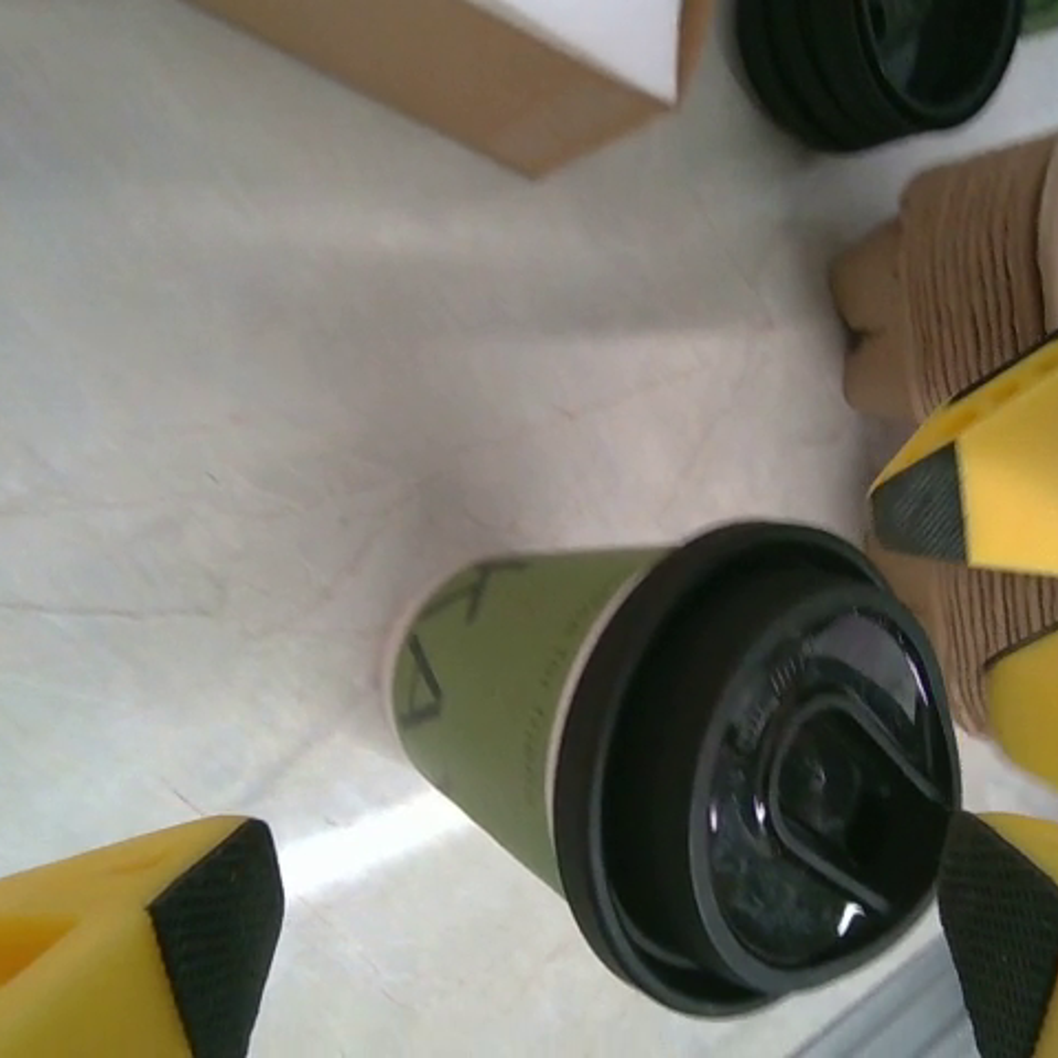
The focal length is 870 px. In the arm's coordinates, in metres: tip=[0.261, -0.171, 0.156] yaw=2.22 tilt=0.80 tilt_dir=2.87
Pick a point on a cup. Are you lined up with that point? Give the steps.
Cup: pixel (699, 728)
Going straight down, the gripper lands at: (229, 682)
Error right in the image ≈ 0.033 m
Error up in the image ≈ 0.006 m, ignoring height (the point only appears below the landing spot because of the viewpoint)
Image right, in the arm's axes = (cos(yaw), sin(yaw)) = (cos(2.22), sin(2.22)) = (-0.605, 0.797)
Image up, in the arm's axes = (-sin(yaw), cos(yaw)) = (-0.797, -0.605)
Move = error right × image right + error up × image up = 0.033 × (-0.605, 0.797) + 0.006 × (-0.797, -0.605) = (-0.025, 0.023) m
Goal = tip + move = (0.261, -0.171) + (-0.025, 0.023) = (0.236, -0.148) m
Length of the move = √((-0.025)² + 0.023²) = 0.034 m
Lined up (within 0.02 m)? 0.034 ≥ 0.02, so no
